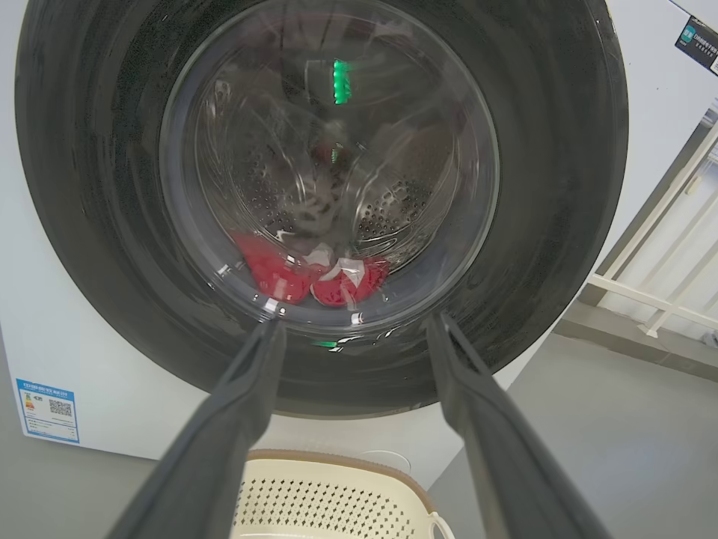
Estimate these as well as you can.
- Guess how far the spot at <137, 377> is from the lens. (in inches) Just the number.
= 16.3
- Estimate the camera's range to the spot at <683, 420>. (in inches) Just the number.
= 43.3
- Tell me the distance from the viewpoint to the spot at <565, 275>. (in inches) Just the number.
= 12.7
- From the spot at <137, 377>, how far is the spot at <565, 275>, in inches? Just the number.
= 18.0
